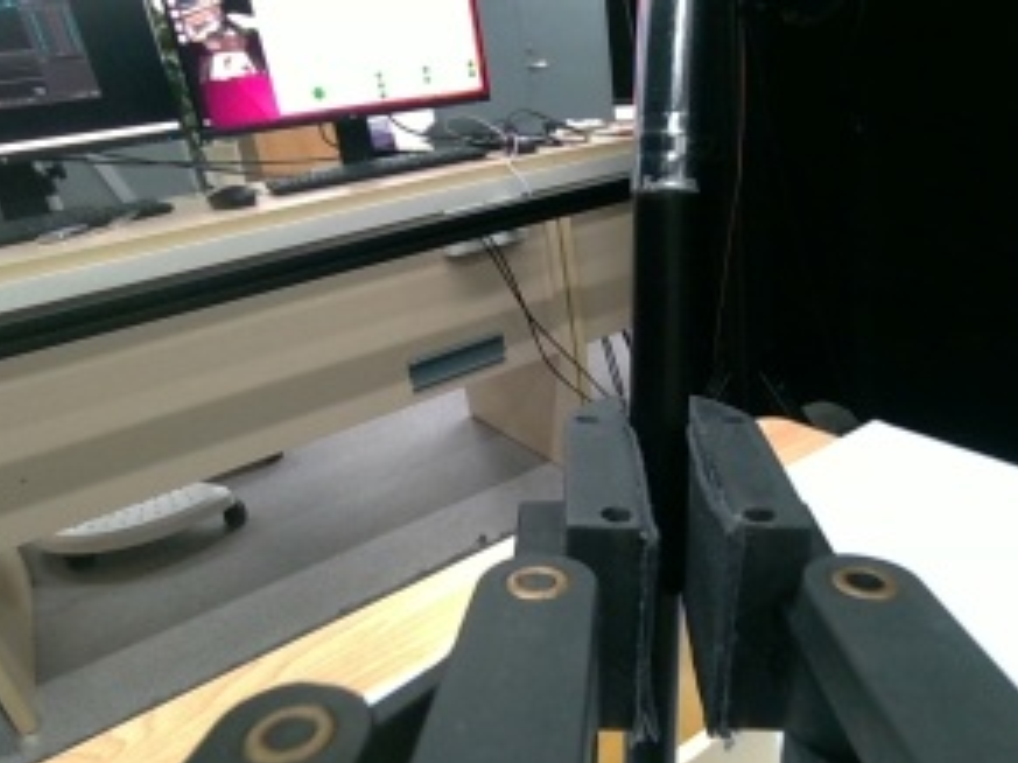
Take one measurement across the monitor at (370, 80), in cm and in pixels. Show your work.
True span ≈ 61.5 cm
Opposite edges: (187, 80), (488, 80)
Apparent span = 488 - 187 = 301 px
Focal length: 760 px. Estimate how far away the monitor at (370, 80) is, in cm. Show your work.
Depth = focal length * true span / apparent span = 760 * 61.5 / 301 = 155.3 cm
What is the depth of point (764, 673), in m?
0.08
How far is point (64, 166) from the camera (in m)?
1.71
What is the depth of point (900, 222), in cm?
133.4
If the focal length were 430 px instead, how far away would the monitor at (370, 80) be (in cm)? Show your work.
Depth = focal length * true span / apparent span = 430 * 61.5 / 301 = 87.9 cm
